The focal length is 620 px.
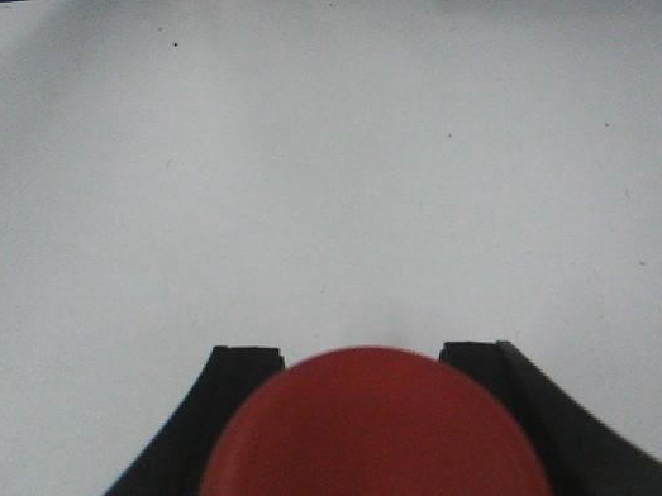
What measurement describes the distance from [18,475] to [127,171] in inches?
4.46

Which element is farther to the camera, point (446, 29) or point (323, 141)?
point (446, 29)

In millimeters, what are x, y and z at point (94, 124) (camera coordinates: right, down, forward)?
(-95, -50, 256)

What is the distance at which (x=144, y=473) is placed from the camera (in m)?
0.085

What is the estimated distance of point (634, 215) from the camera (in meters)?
0.179

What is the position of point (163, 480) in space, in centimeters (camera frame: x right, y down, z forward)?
(-2.2, 3.0, 8.4)

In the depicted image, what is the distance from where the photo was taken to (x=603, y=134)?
0.680 ft

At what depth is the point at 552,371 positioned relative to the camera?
0.485ft

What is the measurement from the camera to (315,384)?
8.6 centimetres

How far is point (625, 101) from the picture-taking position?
0.218m

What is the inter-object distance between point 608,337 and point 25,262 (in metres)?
0.171

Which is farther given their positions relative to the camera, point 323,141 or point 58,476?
point 323,141

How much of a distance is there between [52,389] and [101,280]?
3.7 centimetres

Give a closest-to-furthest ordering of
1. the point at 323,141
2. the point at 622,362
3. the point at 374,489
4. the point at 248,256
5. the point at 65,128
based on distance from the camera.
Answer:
the point at 374,489 < the point at 622,362 < the point at 248,256 < the point at 323,141 < the point at 65,128

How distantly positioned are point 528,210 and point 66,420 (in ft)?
0.451

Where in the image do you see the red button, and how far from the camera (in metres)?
(374, 458), 0.077 metres

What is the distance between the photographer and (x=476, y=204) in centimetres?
19.2

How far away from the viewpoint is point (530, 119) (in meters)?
0.219
